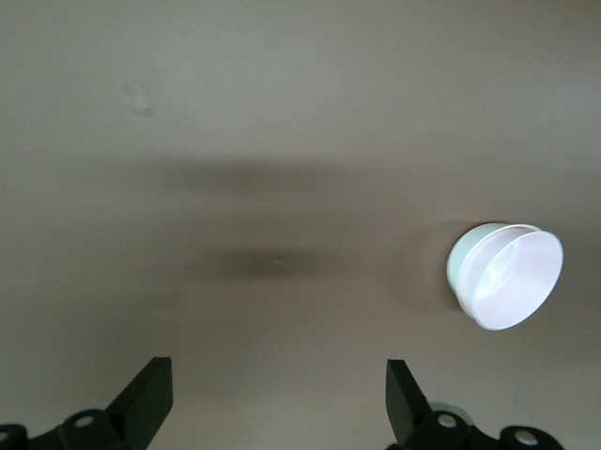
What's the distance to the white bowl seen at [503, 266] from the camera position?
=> 43.8 centimeters
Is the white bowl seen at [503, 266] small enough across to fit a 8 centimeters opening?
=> nope
